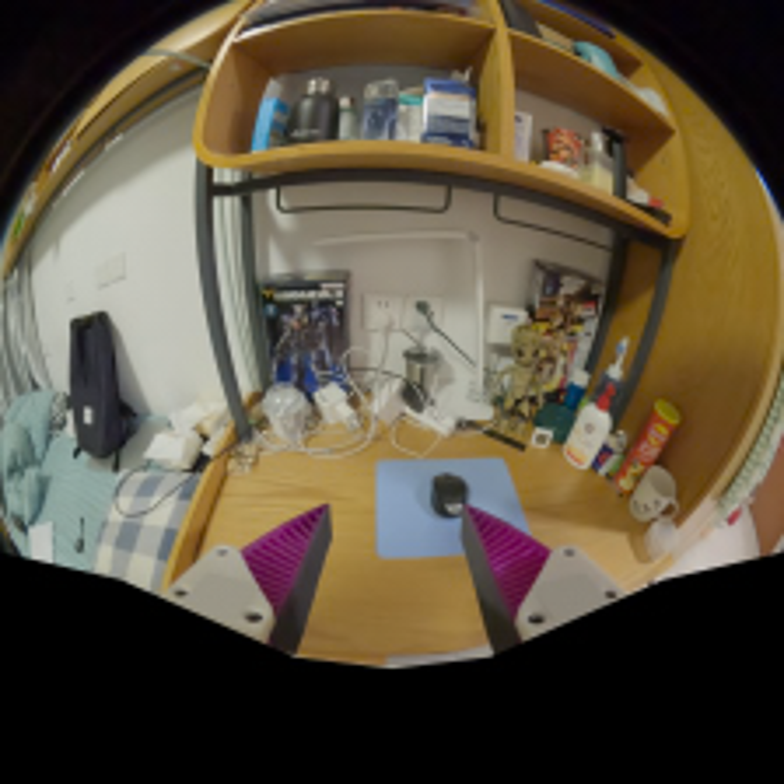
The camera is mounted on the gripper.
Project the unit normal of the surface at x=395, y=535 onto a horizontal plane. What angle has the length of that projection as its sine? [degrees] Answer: 1
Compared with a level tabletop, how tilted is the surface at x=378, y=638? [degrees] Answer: 0
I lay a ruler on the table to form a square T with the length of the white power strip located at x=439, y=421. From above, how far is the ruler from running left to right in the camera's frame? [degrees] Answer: 52
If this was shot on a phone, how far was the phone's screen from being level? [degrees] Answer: 54
